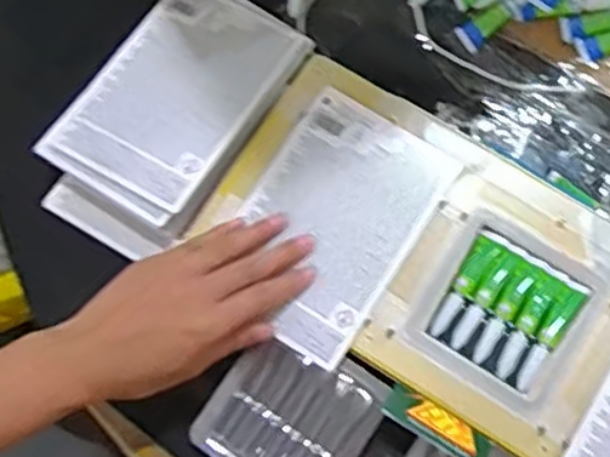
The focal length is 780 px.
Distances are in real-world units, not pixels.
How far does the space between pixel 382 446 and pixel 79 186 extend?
0.955 ft

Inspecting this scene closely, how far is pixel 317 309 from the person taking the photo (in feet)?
1.74

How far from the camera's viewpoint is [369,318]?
1.720 ft

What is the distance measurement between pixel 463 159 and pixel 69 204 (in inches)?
11.48

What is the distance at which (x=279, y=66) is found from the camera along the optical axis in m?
0.59

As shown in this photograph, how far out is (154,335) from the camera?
0.48m

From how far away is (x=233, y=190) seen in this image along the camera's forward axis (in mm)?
559

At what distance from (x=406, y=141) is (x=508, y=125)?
8.8 centimetres

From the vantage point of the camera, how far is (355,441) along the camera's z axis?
0.53 meters

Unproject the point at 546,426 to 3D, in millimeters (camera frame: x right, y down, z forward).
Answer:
(158, 130, 496)

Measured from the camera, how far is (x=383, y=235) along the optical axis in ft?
1.76

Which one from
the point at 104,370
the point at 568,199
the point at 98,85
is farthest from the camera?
the point at 98,85

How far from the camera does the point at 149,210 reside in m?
0.56

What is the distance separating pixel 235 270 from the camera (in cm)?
51.3

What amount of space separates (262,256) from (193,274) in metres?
0.05

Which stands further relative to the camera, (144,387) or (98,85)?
(98,85)

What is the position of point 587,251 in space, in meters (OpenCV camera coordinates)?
(0.195, 0.016, 0.518)

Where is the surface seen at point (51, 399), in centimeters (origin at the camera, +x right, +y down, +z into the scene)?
(-14.3, 9.8, 47.1)

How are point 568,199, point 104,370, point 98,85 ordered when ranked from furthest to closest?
point 98,85 → point 568,199 → point 104,370

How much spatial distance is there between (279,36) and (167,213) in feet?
0.53

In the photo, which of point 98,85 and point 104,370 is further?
point 98,85

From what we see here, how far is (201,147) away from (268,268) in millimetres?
110

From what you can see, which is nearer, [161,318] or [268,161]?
[161,318]
